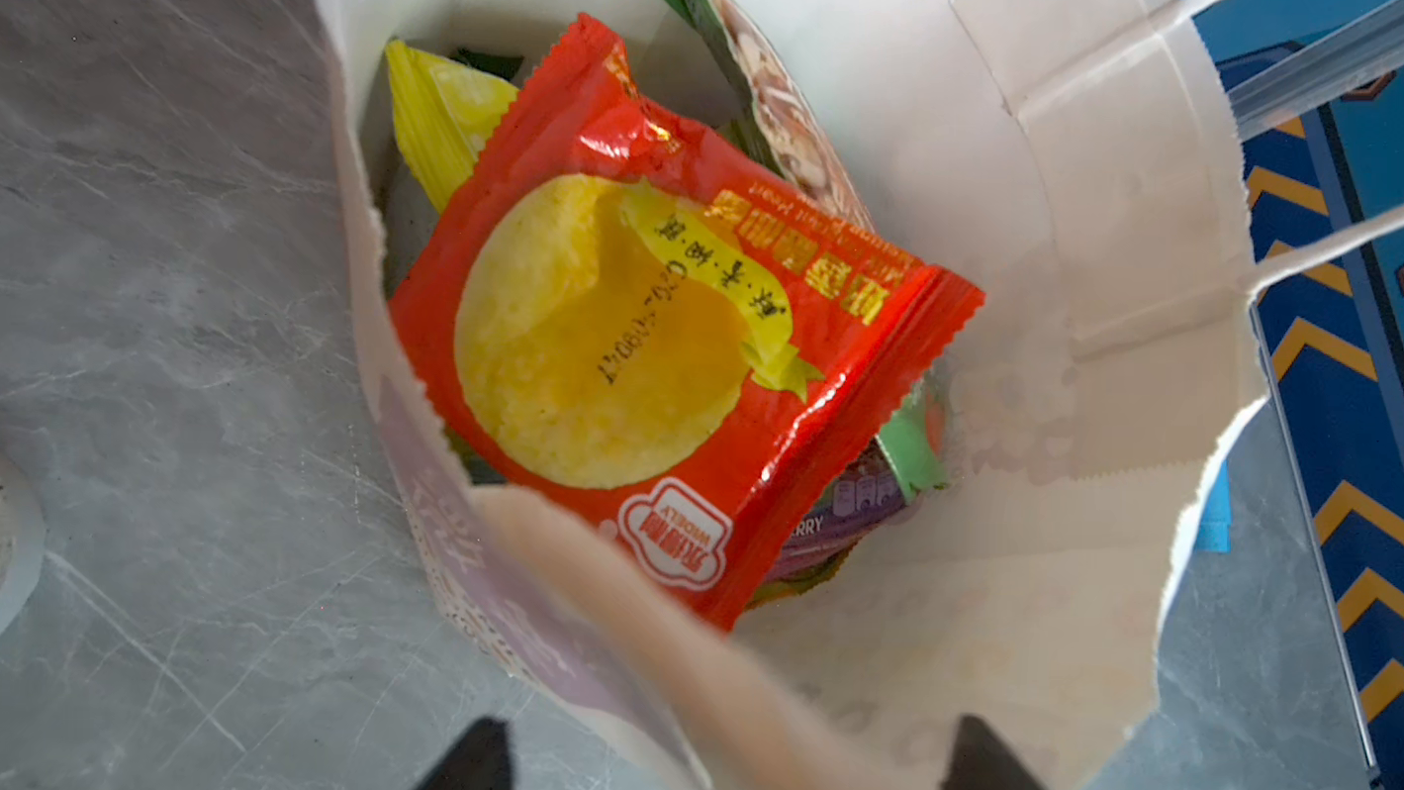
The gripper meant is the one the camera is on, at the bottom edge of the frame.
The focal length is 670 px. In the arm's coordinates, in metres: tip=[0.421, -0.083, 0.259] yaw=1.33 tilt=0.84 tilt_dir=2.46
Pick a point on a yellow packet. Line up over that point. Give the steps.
Yellow packet: pixel (433, 83)
Spot straight below the gripper: (502, 635)
Gap right in the picture ≈ -0.052 m
Gap up in the picture ≈ 0.132 m
Picture right, in the arm's axes = (cos(yaw), sin(yaw)) = (cos(1.33), sin(1.33)) = (0.238, 0.971)
Picture up, in the arm's axes = (-sin(yaw), cos(yaw)) = (-0.971, 0.238)
Move = gap right * picture right + gap up * picture up = -0.052 * (0.238, 0.971) + 0.132 * (-0.971, 0.238) = (-0.141, -0.019) m
New position = tip + move = (0.421, -0.083) + (-0.141, -0.019) = (0.280, -0.102) m
Distance to move = sqrt((-0.141)^2 + (-0.019)^2) = 0.142 m
Already lined up (within 0.02 m)? 0.142 >= 0.02, so no
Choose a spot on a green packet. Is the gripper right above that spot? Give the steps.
Green packet: pixel (777, 133)
Spot straight below the gripper: (502, 635)
Gap right in the picture ≈ 0.028 m
Gap up in the picture ≈ 0.125 m
Picture right, in the arm's axes = (cos(yaw), sin(yaw)) = (cos(1.33), sin(1.33)) = (0.238, 0.971)
Picture up, in the arm's axes = (-sin(yaw), cos(yaw)) = (-0.971, 0.238)
Move = gap right * picture right + gap up * picture up = 0.028 * (0.238, 0.971) + 0.125 * (-0.971, 0.238) = (-0.115, 0.057) m
New position = tip + move = (0.421, -0.083) + (-0.115, 0.057) = (0.306, -0.026) m
Distance to move = sqrt((-0.115)^2 + 0.057^2) = 0.128 m
Lined up (within 0.02 m)? 0.128 >= 0.02, so no
